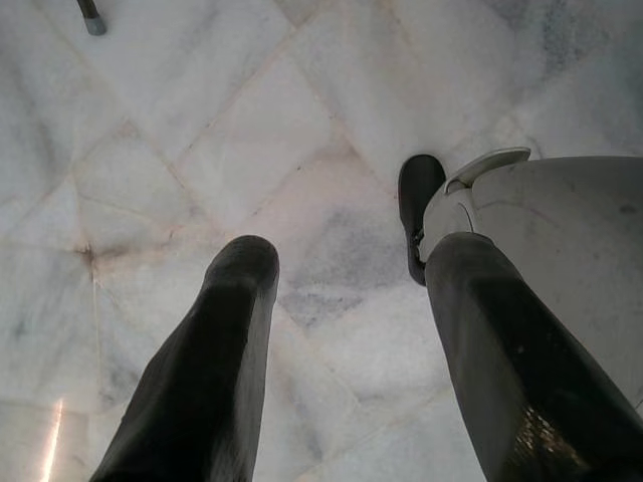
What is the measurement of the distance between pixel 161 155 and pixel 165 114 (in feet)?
0.198

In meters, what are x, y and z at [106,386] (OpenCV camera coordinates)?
(-0.376, 0.252, 0.702)

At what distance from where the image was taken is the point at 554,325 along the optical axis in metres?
0.065

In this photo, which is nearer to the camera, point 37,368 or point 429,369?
point 429,369

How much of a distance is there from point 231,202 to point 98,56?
0.292 meters

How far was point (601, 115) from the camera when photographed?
53.6 centimetres

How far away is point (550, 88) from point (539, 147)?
77 millimetres

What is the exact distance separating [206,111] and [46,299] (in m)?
0.429

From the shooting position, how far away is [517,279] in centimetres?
7.6

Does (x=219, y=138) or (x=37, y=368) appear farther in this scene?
(x=37, y=368)

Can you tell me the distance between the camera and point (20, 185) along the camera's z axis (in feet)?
2.149

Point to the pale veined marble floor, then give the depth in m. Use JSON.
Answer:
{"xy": [202, 151], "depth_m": 0.609}

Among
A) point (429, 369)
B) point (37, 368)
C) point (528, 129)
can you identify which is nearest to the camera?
point (528, 129)

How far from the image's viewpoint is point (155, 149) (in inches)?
24.30

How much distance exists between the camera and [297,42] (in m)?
0.565

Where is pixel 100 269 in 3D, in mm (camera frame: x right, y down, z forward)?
(-366, 45, 665)

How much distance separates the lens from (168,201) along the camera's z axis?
2.068 feet

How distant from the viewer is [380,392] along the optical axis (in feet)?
2.098
